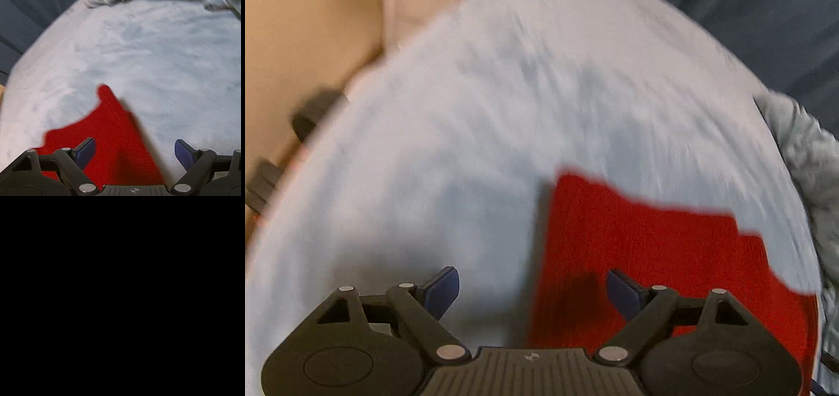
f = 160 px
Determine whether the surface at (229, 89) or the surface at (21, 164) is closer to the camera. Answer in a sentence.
Of the surface at (21, 164) and the surface at (229, 89), the one nearer the lens is the surface at (21, 164).
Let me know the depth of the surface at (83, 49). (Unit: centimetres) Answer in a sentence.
The z-distance from the camera to the surface at (83, 49) is 48.4 centimetres.
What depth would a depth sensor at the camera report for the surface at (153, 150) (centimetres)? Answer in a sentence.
From where the picture was taken, the surface at (153, 150) is about 21.3 centimetres away.
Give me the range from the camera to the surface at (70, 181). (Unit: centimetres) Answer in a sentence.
In this image, the depth of the surface at (70, 181) is roughly 6.3 centimetres.
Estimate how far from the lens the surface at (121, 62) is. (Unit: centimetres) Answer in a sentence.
Judging by eye, the surface at (121, 62) is 34.6 centimetres from the camera.
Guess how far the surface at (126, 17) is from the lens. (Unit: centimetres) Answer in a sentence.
The camera sees the surface at (126, 17) at a depth of 44.4 centimetres.
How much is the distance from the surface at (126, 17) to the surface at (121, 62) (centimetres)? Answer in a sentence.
The distance of the surface at (126, 17) from the surface at (121, 62) is about 18.9 centimetres.
